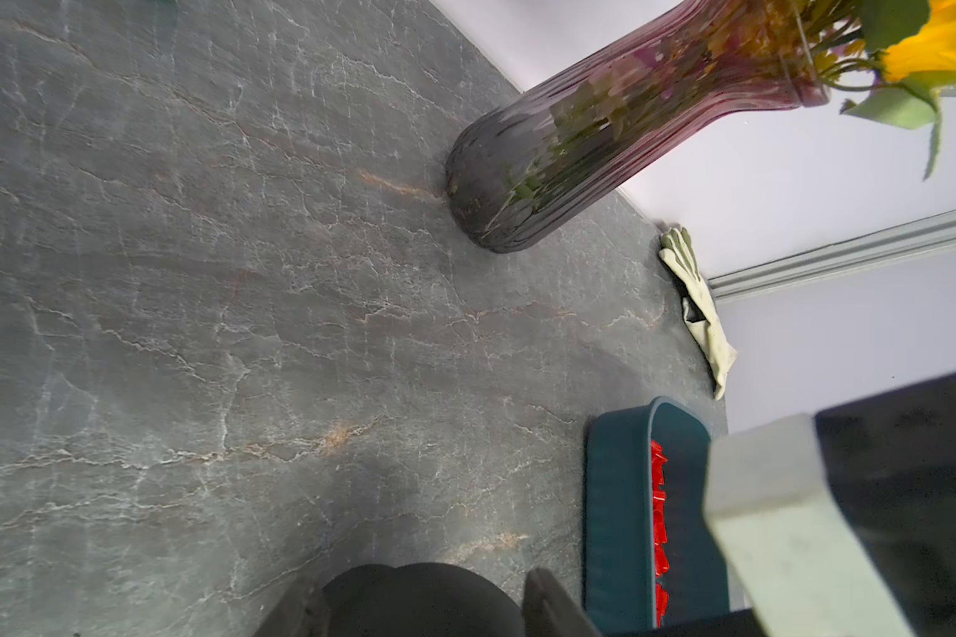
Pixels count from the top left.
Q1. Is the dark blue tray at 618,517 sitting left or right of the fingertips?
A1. right

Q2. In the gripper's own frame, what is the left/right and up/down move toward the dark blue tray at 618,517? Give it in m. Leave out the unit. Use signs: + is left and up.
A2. (-0.169, -0.185)

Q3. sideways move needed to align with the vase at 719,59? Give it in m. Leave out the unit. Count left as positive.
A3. -0.154

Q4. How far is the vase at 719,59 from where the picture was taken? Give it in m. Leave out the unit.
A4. 0.216

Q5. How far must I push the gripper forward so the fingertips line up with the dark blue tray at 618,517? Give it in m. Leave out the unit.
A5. 0.198

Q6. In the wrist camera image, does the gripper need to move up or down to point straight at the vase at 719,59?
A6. up

